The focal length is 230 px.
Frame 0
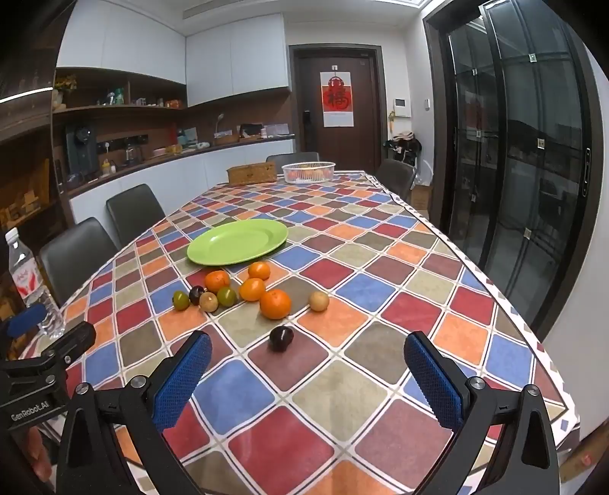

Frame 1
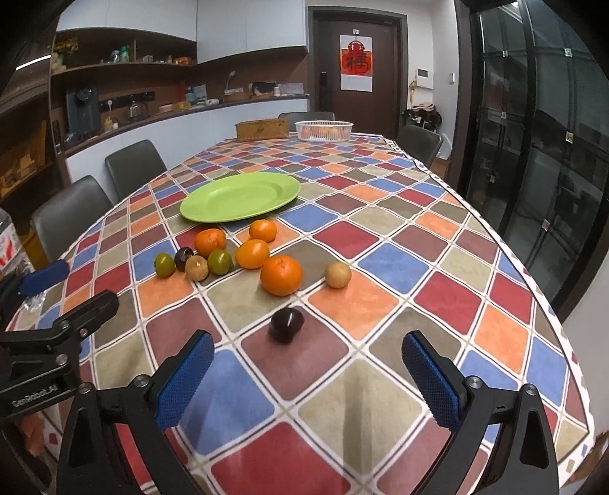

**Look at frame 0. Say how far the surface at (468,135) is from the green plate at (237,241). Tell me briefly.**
Around 1853mm, point to point.

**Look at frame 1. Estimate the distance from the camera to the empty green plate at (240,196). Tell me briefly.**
420mm or so.

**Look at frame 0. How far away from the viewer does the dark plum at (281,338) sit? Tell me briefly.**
It's roughly 240mm from the lens.

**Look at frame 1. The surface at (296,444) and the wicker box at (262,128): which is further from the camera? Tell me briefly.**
I'd go with the wicker box at (262,128).

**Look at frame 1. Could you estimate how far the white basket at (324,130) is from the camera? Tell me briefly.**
890mm, roughly.

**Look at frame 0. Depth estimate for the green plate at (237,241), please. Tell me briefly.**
I'd estimate 506mm.

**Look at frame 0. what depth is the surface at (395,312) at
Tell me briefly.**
286mm.

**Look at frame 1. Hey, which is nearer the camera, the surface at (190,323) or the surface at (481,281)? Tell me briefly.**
Pretty sure it's the surface at (190,323).

